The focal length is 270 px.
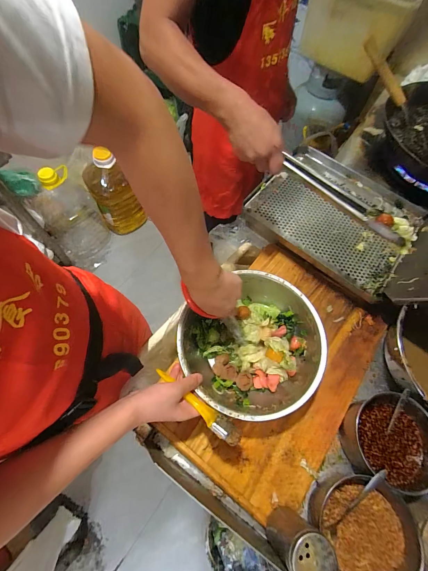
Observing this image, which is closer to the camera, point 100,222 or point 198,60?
point 198,60

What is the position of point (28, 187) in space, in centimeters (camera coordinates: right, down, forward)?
(-76.8, -40.7, 111.8)

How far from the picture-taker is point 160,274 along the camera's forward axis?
58.17 inches

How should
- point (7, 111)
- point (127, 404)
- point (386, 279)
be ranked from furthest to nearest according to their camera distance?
point (386, 279)
point (127, 404)
point (7, 111)

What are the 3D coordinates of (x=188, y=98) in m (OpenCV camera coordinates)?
(-0.045, -0.331, 0.479)

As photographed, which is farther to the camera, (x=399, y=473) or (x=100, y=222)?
(x=100, y=222)

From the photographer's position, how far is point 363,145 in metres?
0.860

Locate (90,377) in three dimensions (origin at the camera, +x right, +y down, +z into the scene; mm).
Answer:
(-175, 130, 382)

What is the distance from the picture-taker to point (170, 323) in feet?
2.379

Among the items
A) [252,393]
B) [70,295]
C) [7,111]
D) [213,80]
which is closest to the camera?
[7,111]

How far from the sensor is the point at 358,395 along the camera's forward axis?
0.560m

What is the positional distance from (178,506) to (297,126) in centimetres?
180.9

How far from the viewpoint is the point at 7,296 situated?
233 mm

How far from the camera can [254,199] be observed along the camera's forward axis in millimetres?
690

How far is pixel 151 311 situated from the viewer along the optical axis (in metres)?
1.425

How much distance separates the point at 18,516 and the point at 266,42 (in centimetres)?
87.5

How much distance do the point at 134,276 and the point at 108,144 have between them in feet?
4.240

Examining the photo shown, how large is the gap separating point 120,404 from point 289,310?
1.200 feet

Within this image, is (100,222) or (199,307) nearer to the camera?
(199,307)

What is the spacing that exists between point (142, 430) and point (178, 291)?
0.983 m

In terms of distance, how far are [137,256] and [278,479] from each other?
1.278m

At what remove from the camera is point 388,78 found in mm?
761

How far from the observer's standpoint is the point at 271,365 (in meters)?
0.529
